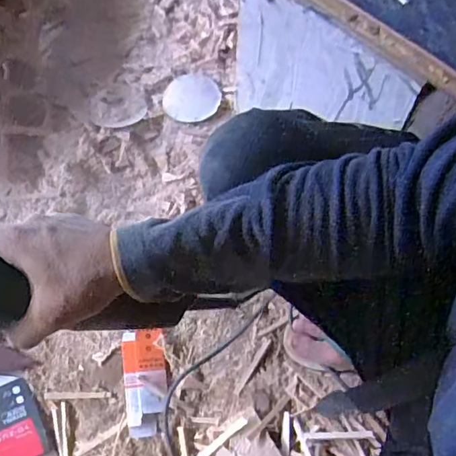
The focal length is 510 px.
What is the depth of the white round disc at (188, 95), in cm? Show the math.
Opposite edges: (161, 98), (223, 98)
Real size ≈ 10.4 cm
Size in the image = 223 - 161 = 62 px
Distance from the camera = focal length · real size / size in the image = 510 · 10.4 / 62 = 85.5 cm
